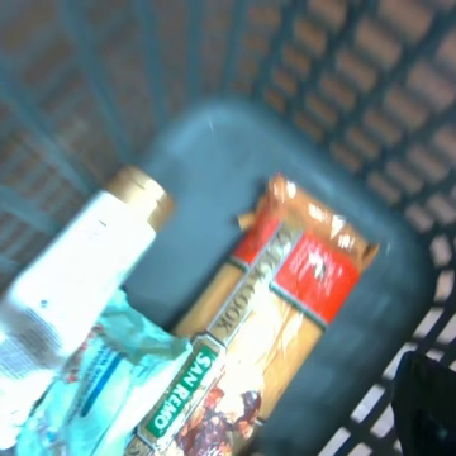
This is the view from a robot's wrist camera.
Laterally, the gold cap at (132, 185) lies away from the gripper tips by 1.0 inches to the left.
To line the gripper up with the teal packet at (112, 381), it should move 1.4 inches to the left and 5.2 inches down.
To be level with the teal packet at (112, 381), the gripper must still advance 4.8 inches.
From the viewpoint of this photo, the gold cap at (132, 185) is 11.8 inches away.
